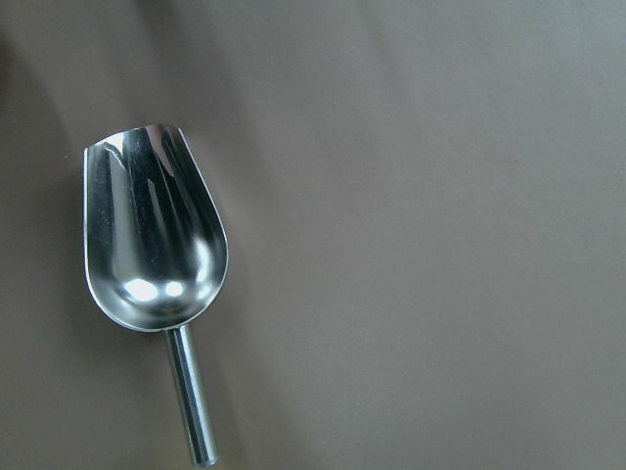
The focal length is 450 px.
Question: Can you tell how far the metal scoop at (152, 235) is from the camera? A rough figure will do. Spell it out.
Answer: thirty-three centimetres

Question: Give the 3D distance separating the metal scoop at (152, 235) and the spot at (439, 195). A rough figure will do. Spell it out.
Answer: twenty-two centimetres

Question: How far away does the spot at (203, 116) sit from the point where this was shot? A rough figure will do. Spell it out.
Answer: thirty-four centimetres

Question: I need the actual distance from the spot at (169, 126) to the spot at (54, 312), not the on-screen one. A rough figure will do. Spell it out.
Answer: seventeen centimetres

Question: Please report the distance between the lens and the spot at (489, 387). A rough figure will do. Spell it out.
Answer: thirty-six centimetres

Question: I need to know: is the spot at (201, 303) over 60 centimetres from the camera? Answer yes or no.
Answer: no

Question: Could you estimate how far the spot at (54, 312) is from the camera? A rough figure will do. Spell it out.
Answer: thirty-five centimetres

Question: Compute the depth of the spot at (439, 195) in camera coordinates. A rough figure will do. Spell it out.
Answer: thirty-five centimetres

